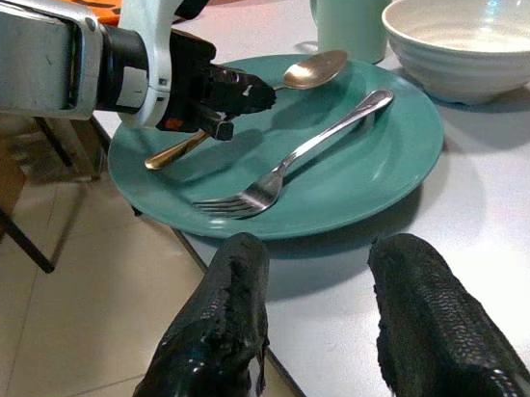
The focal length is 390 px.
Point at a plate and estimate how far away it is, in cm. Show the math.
Position in the image: (371, 163)
Edges: (131, 204), (439, 118)
Size in pixels = sqrt((439 - 131)**2 + (204 - 118)**2) = 320 px
Real size ~ 20.6 cm
Depth = focal length * real size / size in pixels = 390 * 20.6 / 320 = 25.1 cm
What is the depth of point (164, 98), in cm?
23.4
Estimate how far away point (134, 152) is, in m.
0.27
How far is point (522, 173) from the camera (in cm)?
26.4
